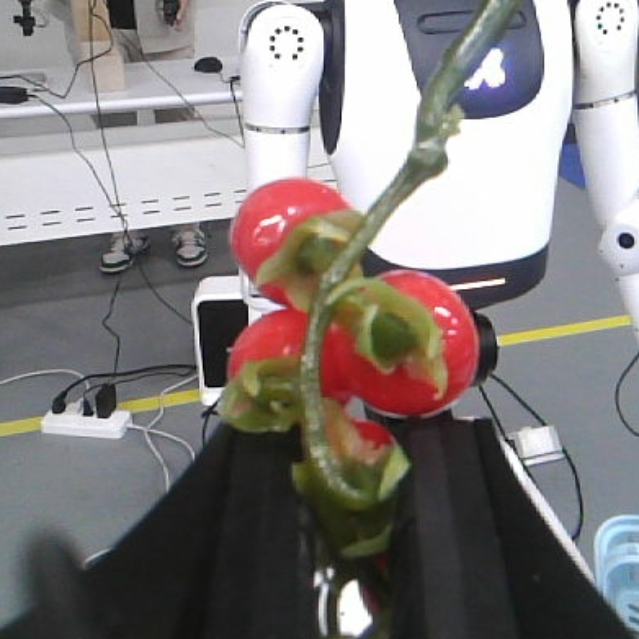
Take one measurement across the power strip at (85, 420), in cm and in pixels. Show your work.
Physical size ≈ 22.3 cm
Edges: (43, 417), (126, 424)
Size in the image = √((126 − 43)² + (424 − 417)²) = 83 px
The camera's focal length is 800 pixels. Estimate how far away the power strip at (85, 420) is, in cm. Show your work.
Depth = focal length × physical size ÷ size in the image = 800 × 22.3 ÷ 83 = 214.9 cm
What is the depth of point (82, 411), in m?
2.173
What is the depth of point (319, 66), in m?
1.001
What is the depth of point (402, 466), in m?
0.104
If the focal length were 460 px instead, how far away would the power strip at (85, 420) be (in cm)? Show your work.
Depth = focal length × physical size ÷ size in the image = 460 × 22.3 ÷ 83 = 123.6 cm
